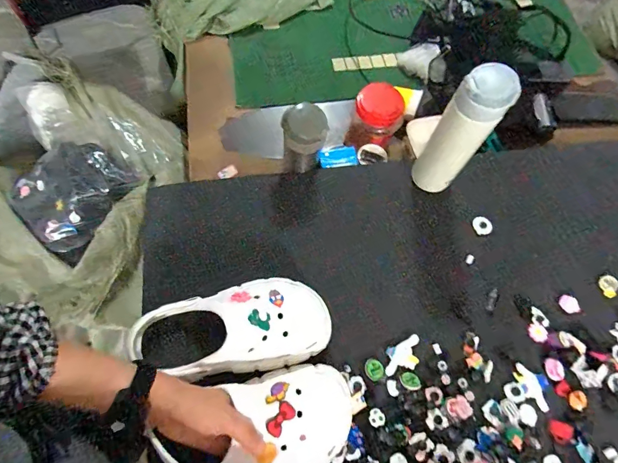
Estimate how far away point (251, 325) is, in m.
0.432
